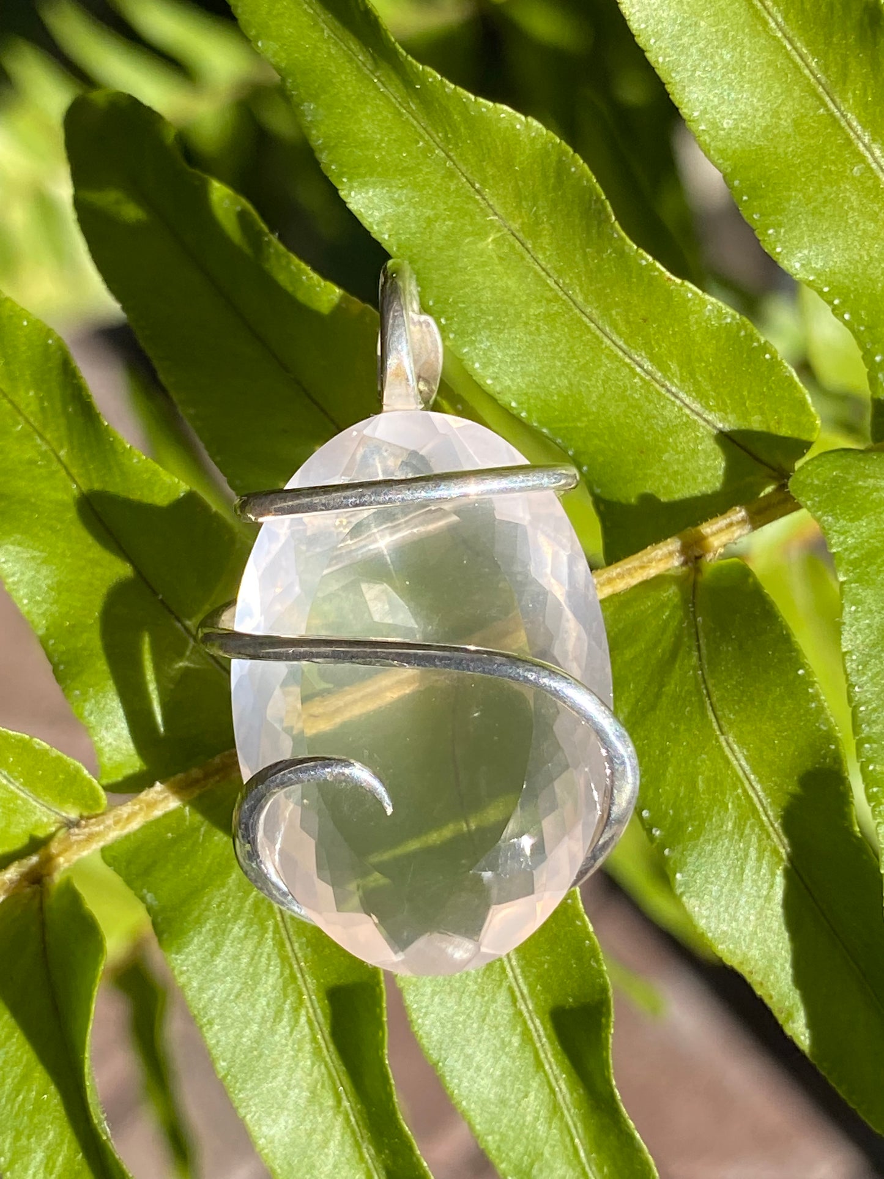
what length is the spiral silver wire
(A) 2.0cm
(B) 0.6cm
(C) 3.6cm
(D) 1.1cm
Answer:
C
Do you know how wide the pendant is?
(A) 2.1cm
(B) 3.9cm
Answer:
A
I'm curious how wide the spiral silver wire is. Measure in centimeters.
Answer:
2.2cm
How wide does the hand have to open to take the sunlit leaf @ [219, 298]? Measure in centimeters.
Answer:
1.2cm
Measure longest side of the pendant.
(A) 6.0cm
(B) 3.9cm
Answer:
B
